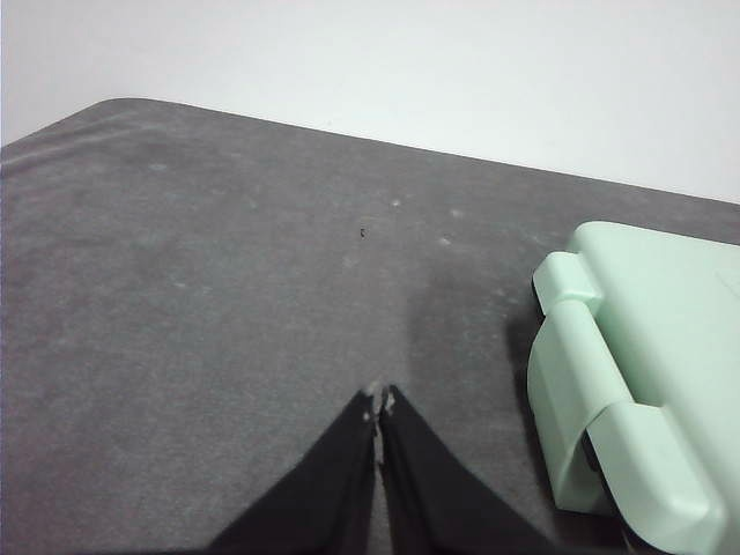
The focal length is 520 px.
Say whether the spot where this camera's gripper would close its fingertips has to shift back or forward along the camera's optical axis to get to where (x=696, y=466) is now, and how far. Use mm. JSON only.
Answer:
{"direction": "forward", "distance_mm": 48}

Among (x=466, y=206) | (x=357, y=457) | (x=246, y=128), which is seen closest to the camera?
(x=357, y=457)

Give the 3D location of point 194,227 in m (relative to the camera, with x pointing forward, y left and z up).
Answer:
(0.426, 0.149, 0.041)

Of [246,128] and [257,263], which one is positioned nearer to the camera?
[257,263]

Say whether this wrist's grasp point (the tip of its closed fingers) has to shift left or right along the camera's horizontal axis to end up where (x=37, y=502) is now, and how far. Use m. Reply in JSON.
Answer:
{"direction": "left", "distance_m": 0.140}

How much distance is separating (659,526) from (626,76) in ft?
2.028

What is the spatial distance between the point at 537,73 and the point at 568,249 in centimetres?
40.3

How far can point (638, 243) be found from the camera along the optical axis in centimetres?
32.0

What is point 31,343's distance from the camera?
290 mm

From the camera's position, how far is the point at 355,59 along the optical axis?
0.656 meters

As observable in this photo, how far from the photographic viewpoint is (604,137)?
0.691 m

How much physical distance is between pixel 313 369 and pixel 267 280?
97mm

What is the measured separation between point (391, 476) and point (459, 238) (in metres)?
0.402

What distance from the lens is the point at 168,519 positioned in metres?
0.220

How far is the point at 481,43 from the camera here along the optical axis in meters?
0.638

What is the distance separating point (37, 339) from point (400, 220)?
31.2 cm

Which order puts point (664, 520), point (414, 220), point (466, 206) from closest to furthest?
1. point (664, 520)
2. point (414, 220)
3. point (466, 206)

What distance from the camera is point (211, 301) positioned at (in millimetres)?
348

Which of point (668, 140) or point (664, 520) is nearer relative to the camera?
point (664, 520)

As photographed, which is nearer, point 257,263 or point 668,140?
point 257,263

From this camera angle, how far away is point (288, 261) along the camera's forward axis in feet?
1.333

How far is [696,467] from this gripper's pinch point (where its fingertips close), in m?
0.125

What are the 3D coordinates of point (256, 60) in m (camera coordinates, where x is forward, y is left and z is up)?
(0.663, 0.154, 0.274)

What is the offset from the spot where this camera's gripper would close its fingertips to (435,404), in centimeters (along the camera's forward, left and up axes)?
(16.9, -3.3, -4.6)

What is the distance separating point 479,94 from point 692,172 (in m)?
0.310

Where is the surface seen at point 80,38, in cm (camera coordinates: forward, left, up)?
(66.0, 37.4, 30.1)

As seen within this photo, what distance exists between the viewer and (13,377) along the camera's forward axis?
0.880 ft
